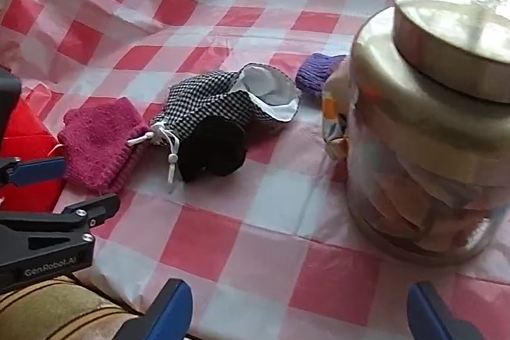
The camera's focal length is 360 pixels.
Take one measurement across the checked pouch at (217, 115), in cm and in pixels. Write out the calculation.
Real size ≈ 12.4 cm
Opposite edges: (168, 161), (270, 67)
Size in pixels = √((270 − 168)² + (161 − 67)²) = 139 px
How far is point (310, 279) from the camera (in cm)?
25.1
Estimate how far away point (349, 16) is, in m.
0.442
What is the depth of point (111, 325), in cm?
21.1
